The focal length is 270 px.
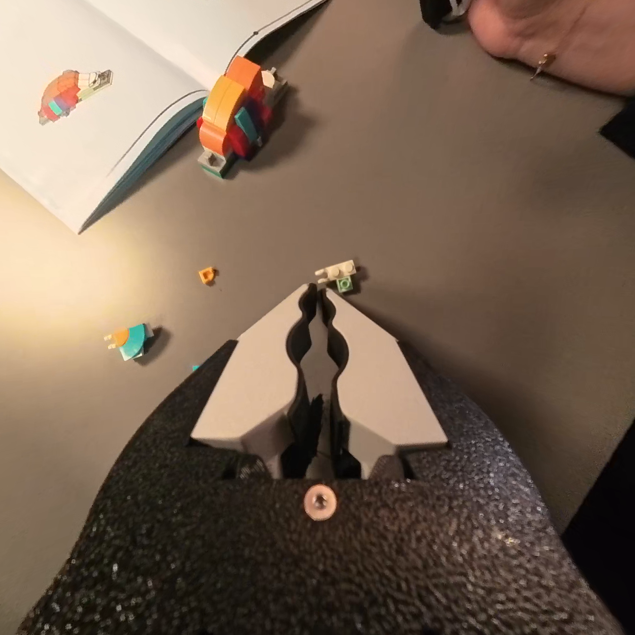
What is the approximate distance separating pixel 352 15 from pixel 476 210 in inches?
6.83

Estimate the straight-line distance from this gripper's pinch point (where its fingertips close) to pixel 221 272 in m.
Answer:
0.058

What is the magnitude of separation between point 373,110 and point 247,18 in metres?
0.104

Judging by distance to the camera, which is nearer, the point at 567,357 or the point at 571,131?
the point at 567,357

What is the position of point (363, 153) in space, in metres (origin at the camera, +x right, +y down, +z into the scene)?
(0.030, -0.106, 0.173)

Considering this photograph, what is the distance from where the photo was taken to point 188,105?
6.45 inches

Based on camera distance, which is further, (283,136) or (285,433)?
(283,136)

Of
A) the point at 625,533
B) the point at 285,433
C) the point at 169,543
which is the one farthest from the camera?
the point at 625,533

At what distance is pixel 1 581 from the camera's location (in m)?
0.126

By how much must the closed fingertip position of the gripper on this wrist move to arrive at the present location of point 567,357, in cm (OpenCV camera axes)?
(13.9, 3.7, -0.4)

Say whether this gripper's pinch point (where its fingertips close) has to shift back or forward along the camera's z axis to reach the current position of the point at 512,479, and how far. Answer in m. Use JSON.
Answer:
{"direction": "back", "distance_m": 0.095}

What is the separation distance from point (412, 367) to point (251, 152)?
0.168 metres

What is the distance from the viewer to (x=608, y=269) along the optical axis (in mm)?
158

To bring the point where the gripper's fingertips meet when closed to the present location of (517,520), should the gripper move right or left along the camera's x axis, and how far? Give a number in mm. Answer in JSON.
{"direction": "right", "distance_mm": 38}

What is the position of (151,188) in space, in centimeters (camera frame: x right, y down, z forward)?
(-10.4, -8.1, 16.7)

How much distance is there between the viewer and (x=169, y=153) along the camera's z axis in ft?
0.565

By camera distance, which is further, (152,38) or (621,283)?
(152,38)

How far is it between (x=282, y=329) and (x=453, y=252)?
120 mm

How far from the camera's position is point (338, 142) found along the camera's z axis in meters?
0.175

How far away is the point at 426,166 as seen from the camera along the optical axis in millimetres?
171

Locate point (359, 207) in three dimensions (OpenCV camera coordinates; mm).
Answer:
(26, -68, 166)

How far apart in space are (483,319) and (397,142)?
12.5 centimetres

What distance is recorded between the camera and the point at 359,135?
0.576 ft

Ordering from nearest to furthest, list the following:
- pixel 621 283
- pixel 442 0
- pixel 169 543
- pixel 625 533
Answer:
pixel 169 543
pixel 625 533
pixel 621 283
pixel 442 0

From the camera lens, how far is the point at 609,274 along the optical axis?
0.516 ft

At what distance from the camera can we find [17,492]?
133 mm

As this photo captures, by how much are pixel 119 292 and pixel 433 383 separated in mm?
170
